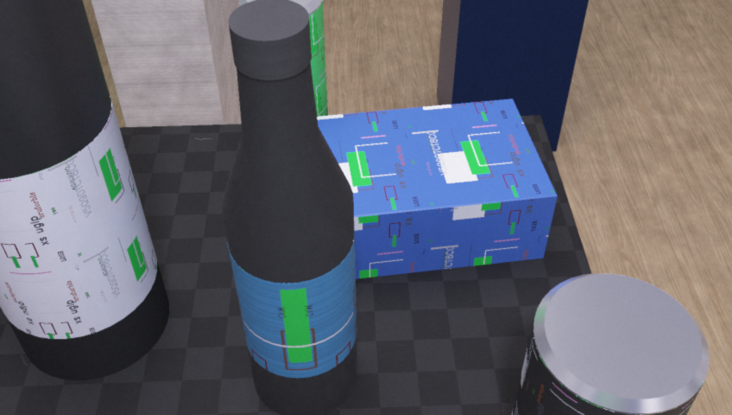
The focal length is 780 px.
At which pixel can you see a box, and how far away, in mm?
[442,187], 480 mm

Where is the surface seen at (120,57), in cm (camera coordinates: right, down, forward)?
(-50.7, -30.9, 161.7)

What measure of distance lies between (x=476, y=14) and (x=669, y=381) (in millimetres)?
1504

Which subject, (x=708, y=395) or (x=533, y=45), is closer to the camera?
(x=708, y=395)

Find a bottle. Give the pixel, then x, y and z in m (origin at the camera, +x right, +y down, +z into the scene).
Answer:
(289, 220), at (-0.032, 0.006, 0.329)

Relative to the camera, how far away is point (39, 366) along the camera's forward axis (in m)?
0.450

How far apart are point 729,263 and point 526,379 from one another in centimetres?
157.7

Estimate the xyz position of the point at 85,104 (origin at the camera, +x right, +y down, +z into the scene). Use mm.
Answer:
(-125, -46, 348)

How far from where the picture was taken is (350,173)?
489mm

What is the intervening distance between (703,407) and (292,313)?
135.3 cm

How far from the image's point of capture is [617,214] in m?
1.861

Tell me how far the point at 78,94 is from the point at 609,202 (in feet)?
5.597

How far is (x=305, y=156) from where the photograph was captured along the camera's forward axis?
321mm

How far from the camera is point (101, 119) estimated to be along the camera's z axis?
1.193ft

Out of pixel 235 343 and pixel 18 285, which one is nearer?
pixel 18 285

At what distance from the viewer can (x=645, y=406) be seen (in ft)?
1.027

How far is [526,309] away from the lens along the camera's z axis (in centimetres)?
48.4

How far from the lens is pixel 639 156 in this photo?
6.599 ft

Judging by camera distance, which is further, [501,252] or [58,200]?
[501,252]
